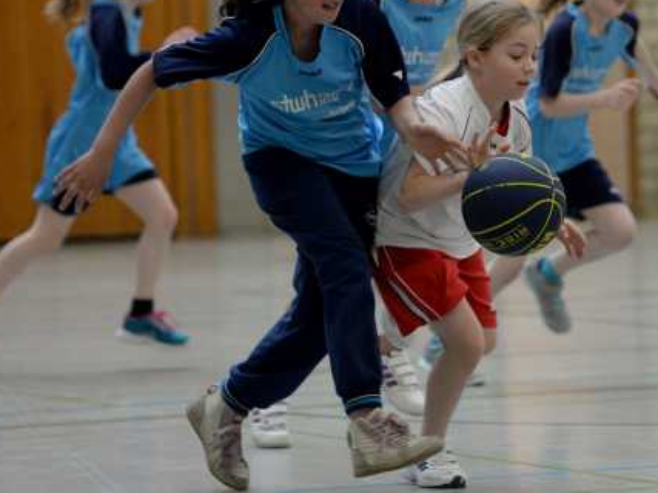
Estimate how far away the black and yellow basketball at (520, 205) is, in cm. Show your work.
Endpoints: (461, 205), (565, 205)
Physical size ~ 24.0 cm
Size in the image = 565 - 461 = 104 px
Focal length ~ 3270 px
Depth = focal length * physical size / size in the image = 3270 * 24.0 / 104 = 754.6 cm
